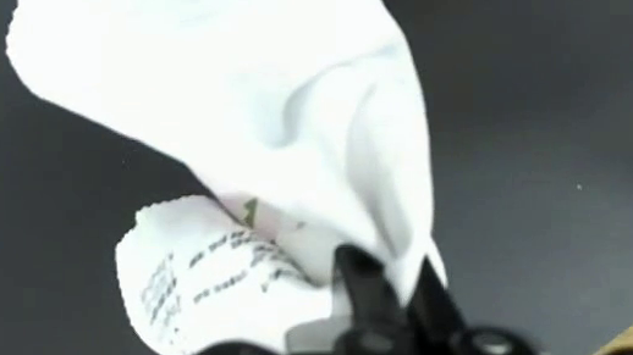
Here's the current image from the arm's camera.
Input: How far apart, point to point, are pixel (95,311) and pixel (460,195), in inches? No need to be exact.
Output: ~9 in
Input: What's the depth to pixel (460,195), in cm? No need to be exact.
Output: ~53 cm
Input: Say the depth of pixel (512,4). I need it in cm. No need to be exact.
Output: ~48 cm
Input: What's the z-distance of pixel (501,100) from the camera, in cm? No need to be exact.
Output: ~51 cm
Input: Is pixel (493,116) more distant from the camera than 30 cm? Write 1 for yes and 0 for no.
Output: 1
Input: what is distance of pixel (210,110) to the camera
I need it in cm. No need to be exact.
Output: ~17 cm
